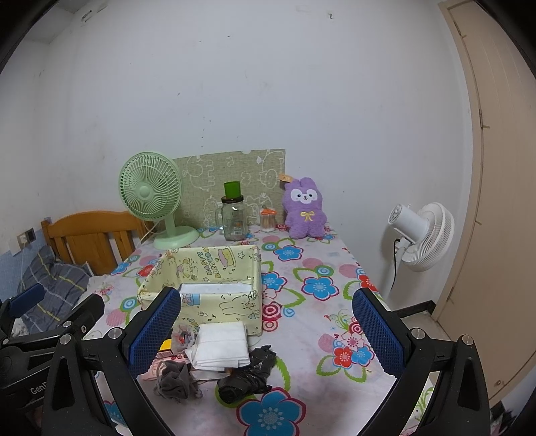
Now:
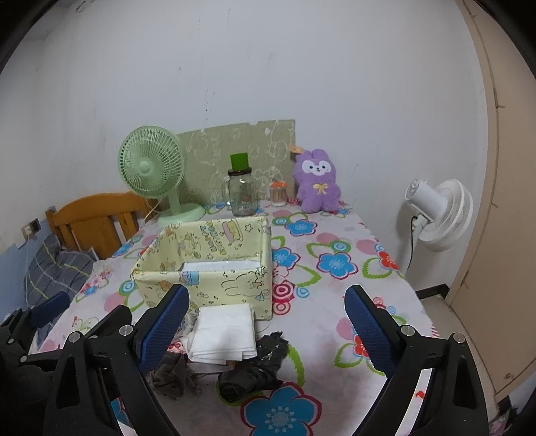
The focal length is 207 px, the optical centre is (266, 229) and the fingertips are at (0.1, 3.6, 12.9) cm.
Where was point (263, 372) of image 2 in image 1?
[255, 378]
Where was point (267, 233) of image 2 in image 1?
[258, 260]
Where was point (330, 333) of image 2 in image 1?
[313, 347]
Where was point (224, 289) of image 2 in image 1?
[221, 309]
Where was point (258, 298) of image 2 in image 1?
[250, 317]
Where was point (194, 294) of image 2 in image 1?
[195, 313]
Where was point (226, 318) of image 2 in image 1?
[224, 334]
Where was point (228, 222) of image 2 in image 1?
[223, 250]
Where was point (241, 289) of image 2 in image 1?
[235, 310]
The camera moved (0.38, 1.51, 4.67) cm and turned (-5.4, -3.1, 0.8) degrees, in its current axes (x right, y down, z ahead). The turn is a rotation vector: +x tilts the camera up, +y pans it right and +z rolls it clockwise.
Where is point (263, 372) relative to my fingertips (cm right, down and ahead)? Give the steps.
Match in image 1: (255, 378)
Lens distortion: too large to triangulate
Estimated depth ~ 18.1 cm
Right of the camera ~ -0.4 cm
Down from the camera ~ 15.1 cm
Offset = (right, down, depth) - fingertips = (-0.4, 15.1, 18.1) - (0.1, 3.6, 12.9) = (-0.5, 11.5, 5.2) cm
Would closing now pinch that exact spot? no
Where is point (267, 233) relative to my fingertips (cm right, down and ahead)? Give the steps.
Match in image 1: (258, 260)
Lens distortion: small
With the camera's turn undone = (258, 260) rotated by (5.4, 3.1, -0.8) degrees = (270, 240)
Disparity in y = 240 - 233 = 7 px, too small to triangulate
Estimated depth ~ 32.3 cm
Right of the camera = (x - centre x) * depth / focal length = (267 - 266) * 32.3 / 207 = 0.2 cm
Down from the camera = (y - centre y) * depth / focal length = (233 - 229) * 32.3 / 207 = 0.6 cm
Offset = (right, down, depth) - fingertips = (0.2, 0.6, 32.3) - (0.1, 3.6, 12.9) = (0.1, -3.0, 19.4) cm
Would closing now pinch that exact spot? no
